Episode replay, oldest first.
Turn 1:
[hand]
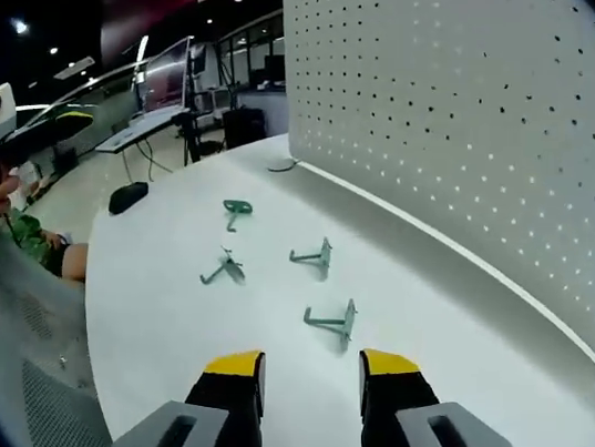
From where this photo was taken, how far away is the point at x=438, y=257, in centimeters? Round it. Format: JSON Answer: {"value_cm": 23}
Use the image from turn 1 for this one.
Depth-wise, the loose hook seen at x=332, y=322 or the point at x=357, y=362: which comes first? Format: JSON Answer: {"value": "point at x=357, y=362"}
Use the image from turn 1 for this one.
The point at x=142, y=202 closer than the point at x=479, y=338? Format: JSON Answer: {"value": false}
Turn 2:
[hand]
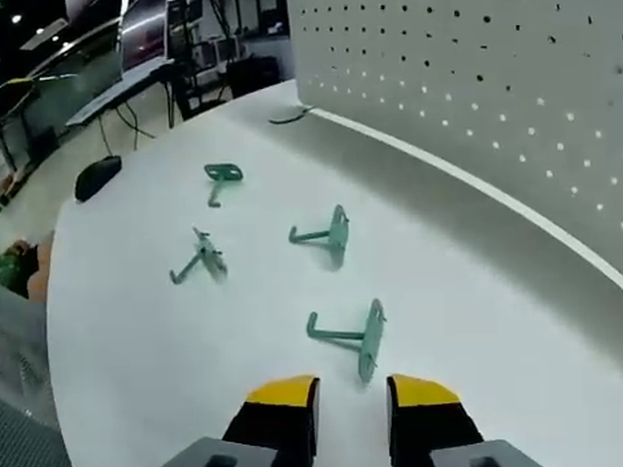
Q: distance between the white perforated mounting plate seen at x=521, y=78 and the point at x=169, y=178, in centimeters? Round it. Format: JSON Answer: {"value_cm": 37}
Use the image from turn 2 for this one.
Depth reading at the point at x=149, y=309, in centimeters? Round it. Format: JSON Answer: {"value_cm": 18}
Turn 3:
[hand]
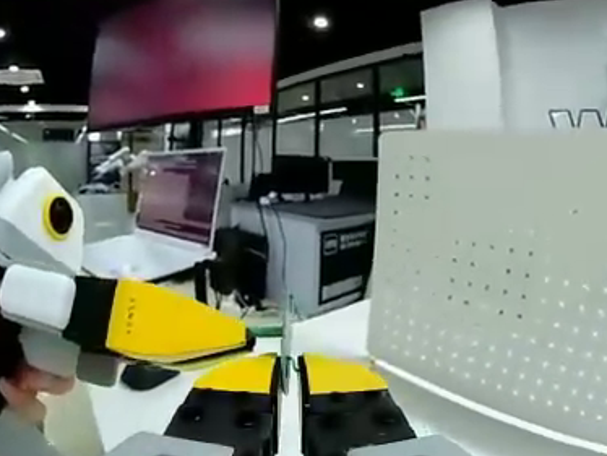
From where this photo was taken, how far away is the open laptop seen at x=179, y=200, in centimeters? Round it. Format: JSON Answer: {"value_cm": 81}
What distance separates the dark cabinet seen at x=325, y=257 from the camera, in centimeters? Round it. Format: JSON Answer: {"value_cm": 240}
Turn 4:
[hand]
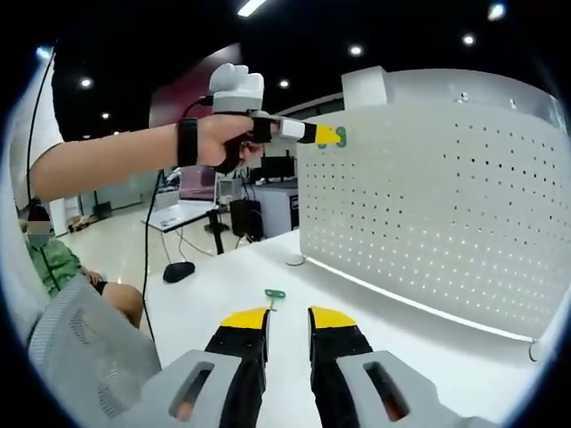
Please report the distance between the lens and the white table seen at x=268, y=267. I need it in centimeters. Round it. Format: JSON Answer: {"value_cm": 48}
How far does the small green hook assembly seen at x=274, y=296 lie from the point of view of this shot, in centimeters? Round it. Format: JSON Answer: {"value_cm": 36}
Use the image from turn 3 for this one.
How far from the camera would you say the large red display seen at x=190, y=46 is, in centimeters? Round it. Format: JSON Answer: {"value_cm": 63}
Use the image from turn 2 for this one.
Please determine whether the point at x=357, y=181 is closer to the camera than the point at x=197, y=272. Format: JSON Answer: {"value": false}
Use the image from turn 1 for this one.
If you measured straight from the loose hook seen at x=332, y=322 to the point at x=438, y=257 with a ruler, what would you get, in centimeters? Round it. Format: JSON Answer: {"value_cm": 15}
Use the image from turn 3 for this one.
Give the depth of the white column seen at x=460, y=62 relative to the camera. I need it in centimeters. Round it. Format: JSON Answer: {"value_cm": 234}
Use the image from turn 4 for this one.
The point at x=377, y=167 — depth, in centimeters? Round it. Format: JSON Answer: {"value_cm": 30}
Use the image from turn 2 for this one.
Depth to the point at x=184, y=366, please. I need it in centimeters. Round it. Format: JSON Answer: {"value_cm": 15}
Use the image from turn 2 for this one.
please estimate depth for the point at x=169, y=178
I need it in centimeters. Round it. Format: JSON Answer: {"value_cm": 31}
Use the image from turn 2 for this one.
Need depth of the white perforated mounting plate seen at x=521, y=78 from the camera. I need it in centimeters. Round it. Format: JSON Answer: {"value_cm": 14}
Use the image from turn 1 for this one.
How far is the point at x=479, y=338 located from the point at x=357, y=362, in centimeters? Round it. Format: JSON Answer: {"value_cm": 12}
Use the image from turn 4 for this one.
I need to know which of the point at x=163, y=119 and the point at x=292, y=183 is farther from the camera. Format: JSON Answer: {"value": "point at x=292, y=183"}
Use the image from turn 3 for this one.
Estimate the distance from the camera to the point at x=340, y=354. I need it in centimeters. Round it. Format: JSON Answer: {"value_cm": 57}
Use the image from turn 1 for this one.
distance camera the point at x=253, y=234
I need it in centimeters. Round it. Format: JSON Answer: {"value_cm": 28}
